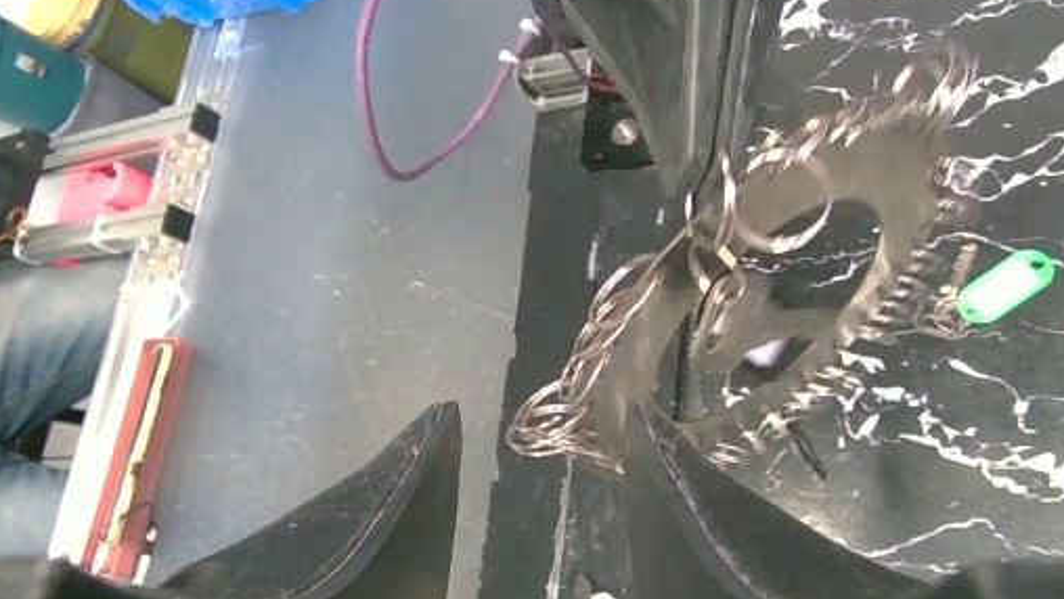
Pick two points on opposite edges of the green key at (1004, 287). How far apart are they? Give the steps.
Actual size ≈ 5.0 cm
Endpoints: (964, 315), (1049, 257)
Size in pixels = √((1049 - 964)² + (315 - 257)²) = 103 px
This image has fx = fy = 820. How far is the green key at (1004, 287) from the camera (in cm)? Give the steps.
Distance from the camera = focal length · actual size / size in pixels = 820 · 5.0 / 103 = 39.8 cm
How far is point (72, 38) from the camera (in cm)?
203.0
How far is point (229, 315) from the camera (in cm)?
71.8
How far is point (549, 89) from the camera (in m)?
0.607
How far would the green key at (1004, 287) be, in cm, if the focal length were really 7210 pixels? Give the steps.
Distance from the camera = focal length · actual size / size in pixels = 7210 · 5.0 / 103 = 350.0 cm
